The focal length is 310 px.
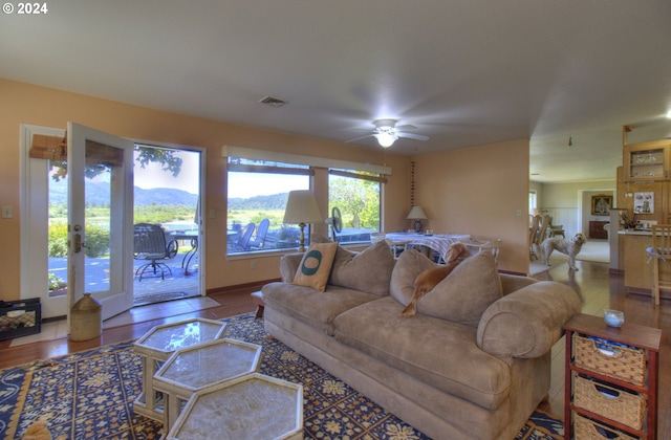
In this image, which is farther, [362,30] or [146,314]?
[146,314]

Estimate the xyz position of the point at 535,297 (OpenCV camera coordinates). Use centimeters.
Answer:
(102, 40, 160)

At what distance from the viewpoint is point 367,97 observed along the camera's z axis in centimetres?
338

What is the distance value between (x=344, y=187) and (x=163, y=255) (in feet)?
10.9

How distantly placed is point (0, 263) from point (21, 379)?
1541 millimetres

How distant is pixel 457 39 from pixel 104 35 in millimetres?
2513

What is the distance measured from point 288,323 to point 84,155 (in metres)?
2.58

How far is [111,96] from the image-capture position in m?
3.46

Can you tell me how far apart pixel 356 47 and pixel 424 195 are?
4.91 metres

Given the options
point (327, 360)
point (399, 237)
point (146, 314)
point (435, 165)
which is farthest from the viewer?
point (435, 165)

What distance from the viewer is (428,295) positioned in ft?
6.32

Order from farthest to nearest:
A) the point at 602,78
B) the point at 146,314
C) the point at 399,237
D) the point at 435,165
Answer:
the point at 435,165 → the point at 399,237 → the point at 146,314 → the point at 602,78

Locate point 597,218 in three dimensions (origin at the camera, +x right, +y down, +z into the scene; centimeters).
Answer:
(998, -6, 1190)

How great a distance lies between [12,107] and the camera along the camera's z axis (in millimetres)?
3021

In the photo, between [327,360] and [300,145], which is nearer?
[327,360]

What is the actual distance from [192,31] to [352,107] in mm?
1946

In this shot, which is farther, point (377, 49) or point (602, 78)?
point (602, 78)

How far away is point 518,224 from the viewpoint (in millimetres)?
5375

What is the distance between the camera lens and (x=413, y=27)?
6.88 ft

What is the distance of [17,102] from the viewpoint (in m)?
3.04

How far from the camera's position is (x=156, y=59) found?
2566mm

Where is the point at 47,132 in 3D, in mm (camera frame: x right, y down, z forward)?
(-2958, -900, 3205)

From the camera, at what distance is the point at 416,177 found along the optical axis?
6988 mm
